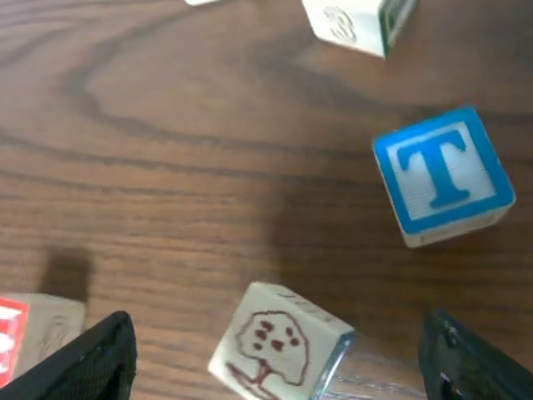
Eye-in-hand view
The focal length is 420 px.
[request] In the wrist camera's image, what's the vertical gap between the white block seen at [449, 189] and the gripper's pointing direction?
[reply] 26 millimeters up
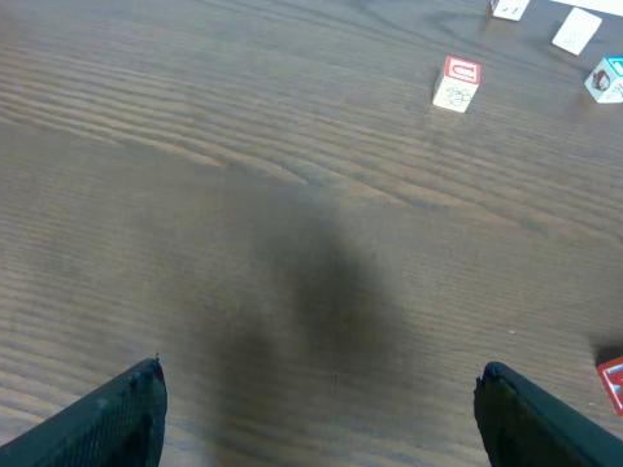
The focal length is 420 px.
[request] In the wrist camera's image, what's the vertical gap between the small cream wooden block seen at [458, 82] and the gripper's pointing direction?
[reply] 32 millimeters up
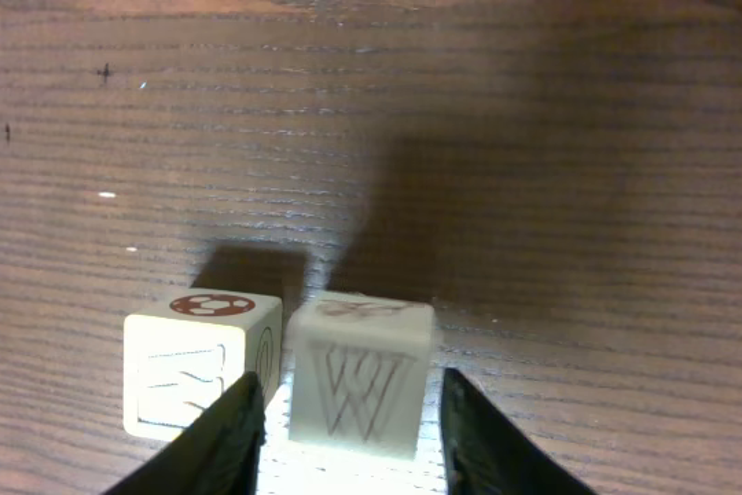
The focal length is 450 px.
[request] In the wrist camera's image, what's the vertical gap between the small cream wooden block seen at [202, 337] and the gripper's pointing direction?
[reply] 11 millimeters up
